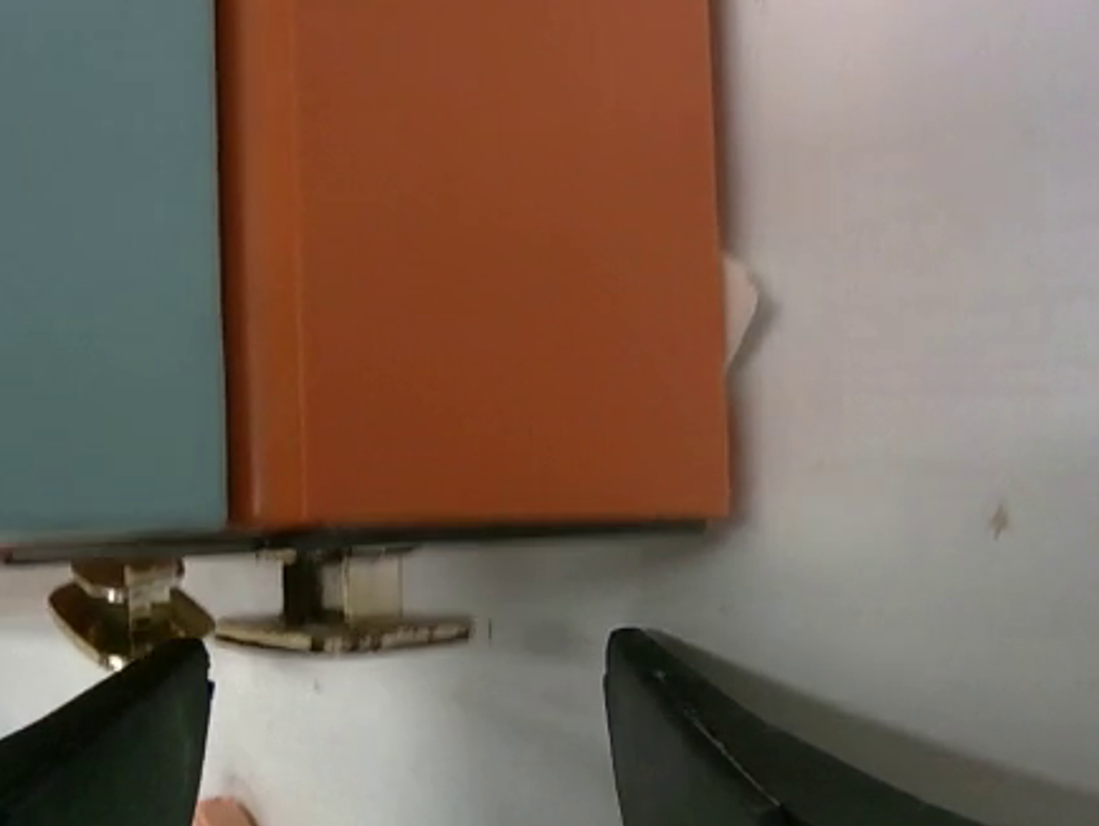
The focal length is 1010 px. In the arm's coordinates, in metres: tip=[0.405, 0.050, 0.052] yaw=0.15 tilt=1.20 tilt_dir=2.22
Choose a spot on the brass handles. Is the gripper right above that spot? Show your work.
Brass handles: at (338, 632)
Spot straight below the gripper: (540, 648)
Offset right in the picture ≈ -0.003 m
Offset up in the picture ≈ 0.003 m
Picture right, in the arm's axes = (cos(yaw), sin(yaw)) = (cos(0.15), sin(0.15)) = (0.989, 0.149)
Picture up, in the arm's axes = (-sin(yaw), cos(yaw)) = (-0.149, 0.989)
Move = offset right · picture right + offset up · picture up = -0.003 · (0.989, 0.149) + 0.003 · (-0.149, 0.989) = (-0.003, 0.003) m
New position = tip + move = (0.405, 0.050) + (-0.003, 0.003) = (0.402, 0.053) m
Length of the move = √((-0.003)² + 0.003²) = 0.004 m
Lined up (within 0.02 m)? 0.004 < 0.02, so yes
